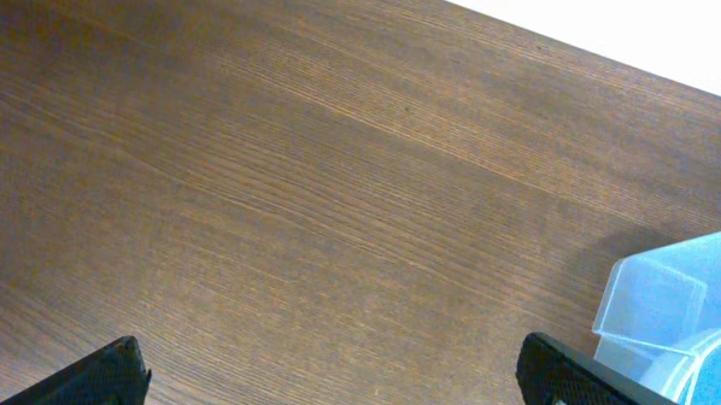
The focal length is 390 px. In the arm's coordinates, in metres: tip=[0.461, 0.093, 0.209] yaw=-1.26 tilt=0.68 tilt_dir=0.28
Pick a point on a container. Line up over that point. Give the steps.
Container: at (657, 320)
Where the gripper would land: (327, 323)
Error right in the picture ≈ 0.260 m
Error up in the picture ≈ 0.005 m
Picture right, in the arm's axes = (cos(yaw), sin(yaw)) = (cos(-1.26), sin(-1.26)) = (0.306, -0.952)
Picture up, in the arm's axes = (-sin(yaw), cos(yaw)) = (0.952, 0.306)
Move = error right * picture right + error up * picture up = 0.260 * (0.306, -0.952) + 0.005 * (0.952, 0.306) = (0.084, -0.246) m
Goal = tip + move = (0.461, 0.093) + (0.084, -0.246) = (0.545, -0.153) m
Length of the move = sqrt(0.084^2 + (-0.246)^2) = 0.260 m
Already lined up (within 0.02 m)? 0.260 >= 0.02, so no
